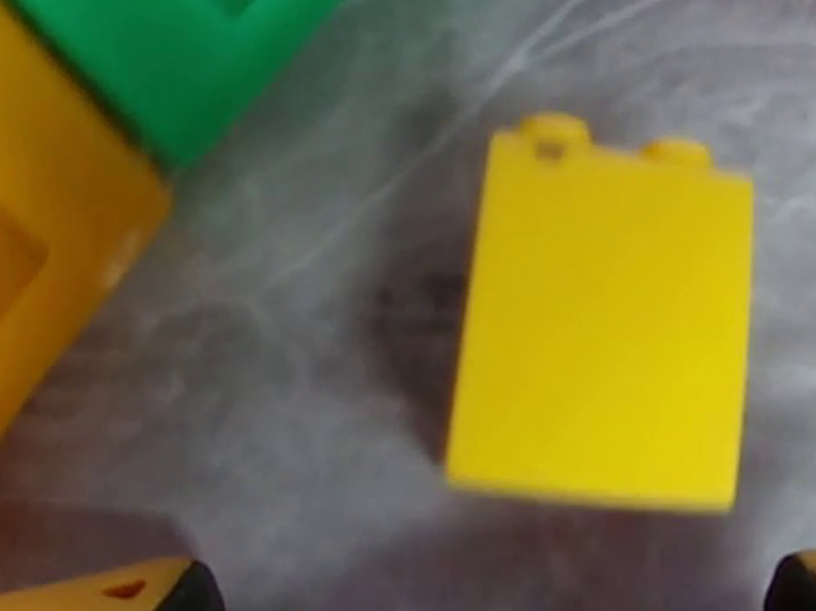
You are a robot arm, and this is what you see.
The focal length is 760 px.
Q1. What's the minimum gripper opening that fits around the yellow lego @ (x=607, y=310) in m?
A1. 0.031

